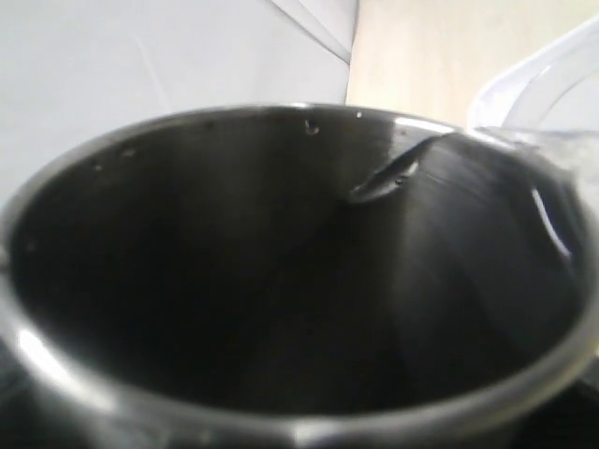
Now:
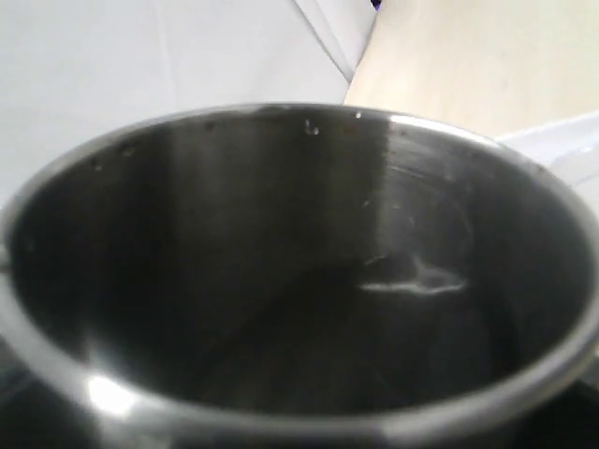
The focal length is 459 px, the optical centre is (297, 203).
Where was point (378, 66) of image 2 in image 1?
[372, 40]
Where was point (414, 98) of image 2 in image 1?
[413, 61]
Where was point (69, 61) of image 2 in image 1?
[75, 125]
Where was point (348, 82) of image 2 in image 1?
[347, 64]
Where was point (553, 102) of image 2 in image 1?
[553, 22]
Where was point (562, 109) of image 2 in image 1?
[564, 26]
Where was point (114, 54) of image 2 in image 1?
[115, 107]
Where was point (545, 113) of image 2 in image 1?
[547, 36]
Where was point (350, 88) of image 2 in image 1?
[351, 70]
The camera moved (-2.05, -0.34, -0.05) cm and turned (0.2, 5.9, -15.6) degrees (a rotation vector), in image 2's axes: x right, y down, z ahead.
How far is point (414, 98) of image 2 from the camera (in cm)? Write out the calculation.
Same point in image 1: (413, 61)
Lens distortion: small
Without the rotation = (413, 61) rotated by (-0.2, -5.9, 15.6) degrees = (397, 95)
Shift in x = 397 - 414 = -17 px
Pixels from centre = 397 - 297 = 100 px
Depth = (focal length × move right - pixels from centre × move ahead) / shift = (459 × (-2.05) - 100 × (-0.05)) / (-17) = (-940.95 - (-5)) / (-17) = -935.95 / (-17) = 55.1 cm
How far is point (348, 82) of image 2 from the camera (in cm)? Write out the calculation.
Same point in image 1: (347, 64)
Lens distortion: small
Without the rotation = (347, 64) rotated by (-0.2, -5.9, 15.6) degrees = (335, 79)
Shift in x = 335 - 348 = -13 px
Pixels from centre = 335 - 297 = 38 px
Depth = (focal length × move right - pixels from centre × move ahead) / shift = (459 × (-2.05) - 38 × (-0.05)) / (-13) = (-940.95 - (-1.9)) / (-13) = -939.05 / (-13) = 72.2 cm
